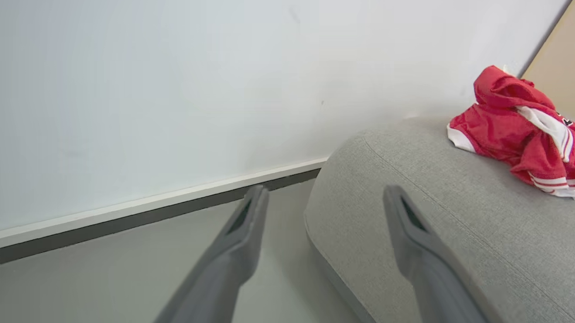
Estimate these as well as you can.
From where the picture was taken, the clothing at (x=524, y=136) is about 36.7 centimeters away.
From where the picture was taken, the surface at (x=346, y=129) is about 83.1 centimeters away.
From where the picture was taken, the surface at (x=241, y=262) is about 8.4 centimeters away.
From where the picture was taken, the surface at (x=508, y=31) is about 99.1 centimeters away.
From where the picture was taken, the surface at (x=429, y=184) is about 37.7 centimeters away.
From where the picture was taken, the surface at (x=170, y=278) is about 54.5 centimeters away.
